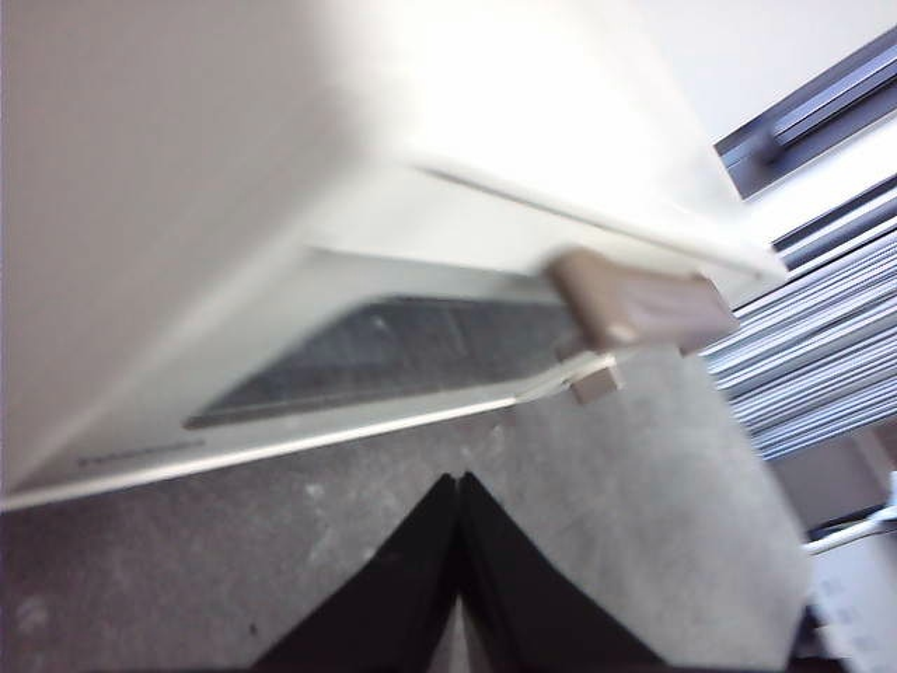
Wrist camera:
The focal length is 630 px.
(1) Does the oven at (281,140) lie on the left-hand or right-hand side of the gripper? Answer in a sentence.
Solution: To grasp the oven at (281,140), the jaws have to slide left.
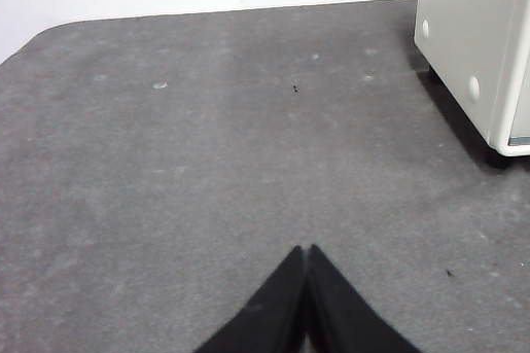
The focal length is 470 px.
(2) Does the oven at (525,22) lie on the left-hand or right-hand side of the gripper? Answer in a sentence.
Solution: To grasp the oven at (525,22), the jaws have to slide right.
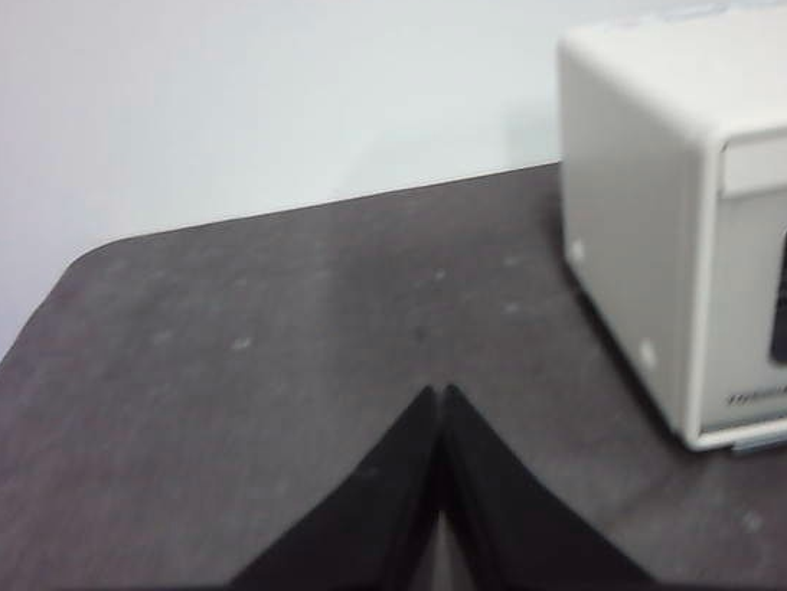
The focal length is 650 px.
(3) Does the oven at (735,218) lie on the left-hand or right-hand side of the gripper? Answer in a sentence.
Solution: To grasp the oven at (735,218), the jaws have to slide right.
